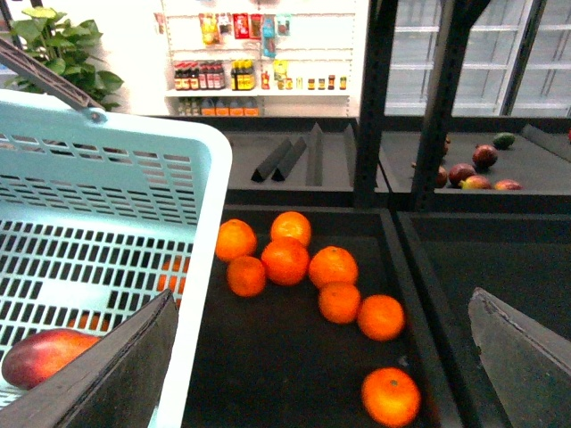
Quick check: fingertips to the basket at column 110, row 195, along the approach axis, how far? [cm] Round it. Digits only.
30

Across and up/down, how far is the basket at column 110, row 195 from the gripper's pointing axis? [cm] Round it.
22 left / 12 down

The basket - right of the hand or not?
Nope.

